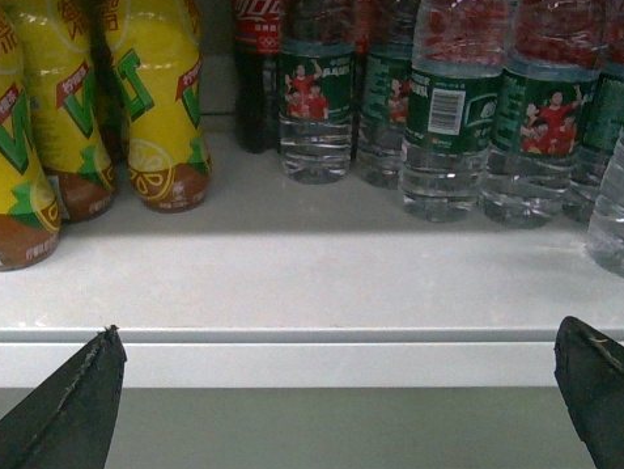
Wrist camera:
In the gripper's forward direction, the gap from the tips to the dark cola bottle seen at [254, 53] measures 424 mm.
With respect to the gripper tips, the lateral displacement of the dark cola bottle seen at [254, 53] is 37 mm to the left.
